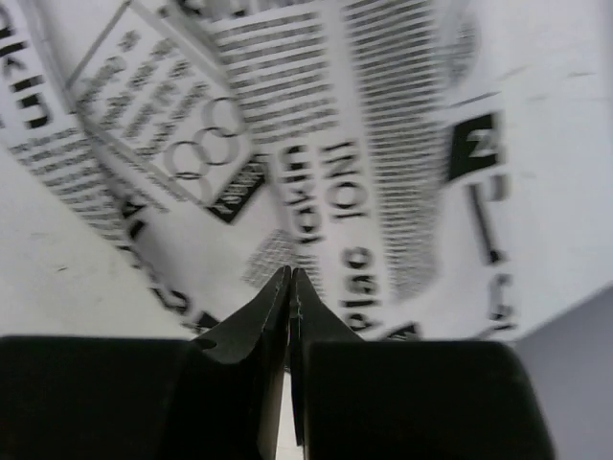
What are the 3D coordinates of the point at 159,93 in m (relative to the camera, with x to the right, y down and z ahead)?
(-0.072, -0.070, 0.182)

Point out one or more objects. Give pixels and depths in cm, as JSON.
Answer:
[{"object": "trousers", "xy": [316, 115], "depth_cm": 20.1}]

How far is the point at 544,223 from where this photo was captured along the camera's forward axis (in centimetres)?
25.9

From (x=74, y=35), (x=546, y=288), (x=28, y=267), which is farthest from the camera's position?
(x=546, y=288)

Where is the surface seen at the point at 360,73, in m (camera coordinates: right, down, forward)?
(0.028, -0.085, 0.196)

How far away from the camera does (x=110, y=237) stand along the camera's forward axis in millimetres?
205

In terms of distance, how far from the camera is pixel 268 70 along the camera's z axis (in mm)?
187

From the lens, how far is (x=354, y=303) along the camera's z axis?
0.254 metres

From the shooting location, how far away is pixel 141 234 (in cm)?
20.7

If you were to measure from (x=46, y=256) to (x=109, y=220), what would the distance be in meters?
0.040

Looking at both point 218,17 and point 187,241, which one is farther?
point 187,241

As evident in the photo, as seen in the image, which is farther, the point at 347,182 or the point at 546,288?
the point at 546,288

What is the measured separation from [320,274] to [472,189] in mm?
111

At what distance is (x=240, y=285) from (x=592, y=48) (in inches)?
9.82

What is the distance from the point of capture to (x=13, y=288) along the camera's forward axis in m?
0.206

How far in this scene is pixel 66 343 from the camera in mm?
34

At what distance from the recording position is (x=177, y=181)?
20.0 centimetres

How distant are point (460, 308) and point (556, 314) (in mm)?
92
